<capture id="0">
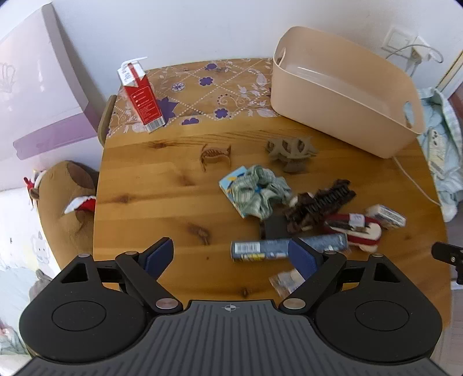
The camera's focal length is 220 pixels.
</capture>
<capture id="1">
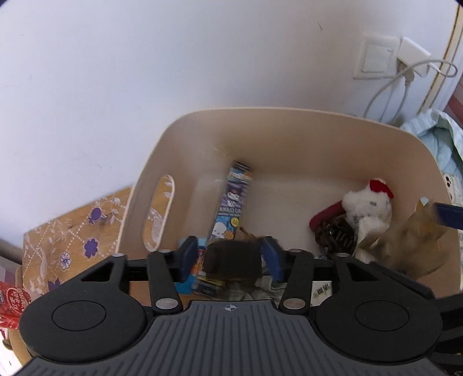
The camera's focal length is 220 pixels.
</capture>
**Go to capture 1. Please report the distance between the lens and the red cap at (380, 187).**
Roughly 8.7 inches.

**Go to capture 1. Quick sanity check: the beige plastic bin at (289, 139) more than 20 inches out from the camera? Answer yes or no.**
No.

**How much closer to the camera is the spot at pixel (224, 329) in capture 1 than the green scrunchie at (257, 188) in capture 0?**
9.3 inches.

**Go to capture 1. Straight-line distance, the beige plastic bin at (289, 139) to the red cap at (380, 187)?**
Roughly 5.2 inches.

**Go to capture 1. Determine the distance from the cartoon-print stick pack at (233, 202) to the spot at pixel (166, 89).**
Roughly 5.9 inches.

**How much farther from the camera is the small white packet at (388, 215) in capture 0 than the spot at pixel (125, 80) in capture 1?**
2.9 inches.

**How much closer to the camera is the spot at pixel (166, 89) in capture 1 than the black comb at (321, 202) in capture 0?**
2.0 inches.

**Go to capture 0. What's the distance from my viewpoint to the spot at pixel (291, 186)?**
Roughly 13.0 inches.

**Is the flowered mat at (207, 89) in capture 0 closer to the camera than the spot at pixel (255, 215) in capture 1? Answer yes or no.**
No.

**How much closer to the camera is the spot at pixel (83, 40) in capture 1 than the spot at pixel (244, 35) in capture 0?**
10.7 inches.

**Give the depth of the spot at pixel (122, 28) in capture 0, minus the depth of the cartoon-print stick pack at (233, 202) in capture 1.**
2.4 inches.

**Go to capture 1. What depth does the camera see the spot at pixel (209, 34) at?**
Roughly 7.0 inches.

